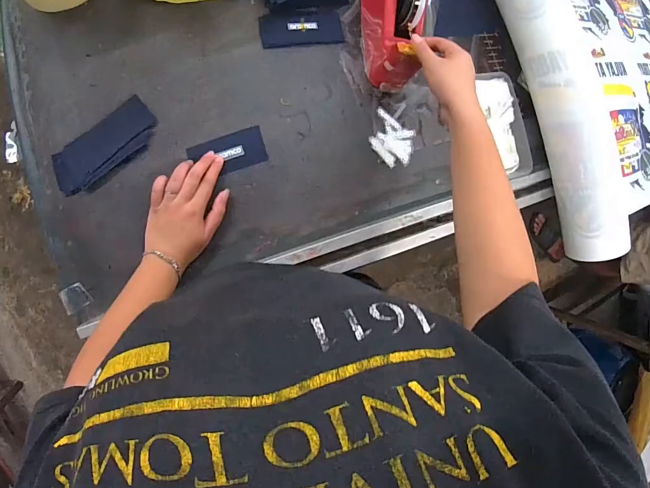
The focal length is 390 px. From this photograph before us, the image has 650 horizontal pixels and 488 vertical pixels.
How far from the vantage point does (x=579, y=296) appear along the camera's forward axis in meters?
1.514

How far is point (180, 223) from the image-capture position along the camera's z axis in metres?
0.466

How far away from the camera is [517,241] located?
1.143 ft

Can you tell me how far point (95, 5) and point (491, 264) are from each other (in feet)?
2.062

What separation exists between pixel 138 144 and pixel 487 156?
43.1 cm

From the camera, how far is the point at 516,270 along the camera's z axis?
34.0cm

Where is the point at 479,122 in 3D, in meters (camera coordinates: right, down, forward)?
(0.166, -0.131, 0.384)

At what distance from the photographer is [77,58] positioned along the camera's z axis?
0.437 metres

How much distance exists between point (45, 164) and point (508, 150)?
712 mm

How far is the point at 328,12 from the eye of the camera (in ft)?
1.690

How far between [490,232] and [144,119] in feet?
1.460

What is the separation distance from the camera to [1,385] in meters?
1.010

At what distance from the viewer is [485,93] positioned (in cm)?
55.4

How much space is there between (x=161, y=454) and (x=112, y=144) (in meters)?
0.436

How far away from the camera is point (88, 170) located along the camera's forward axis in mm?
460

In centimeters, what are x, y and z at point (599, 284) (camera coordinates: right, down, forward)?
(137.7, 17.3, 159.6)

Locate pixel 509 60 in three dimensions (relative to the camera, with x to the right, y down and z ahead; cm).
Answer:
(33.6, -33.2, 59.5)
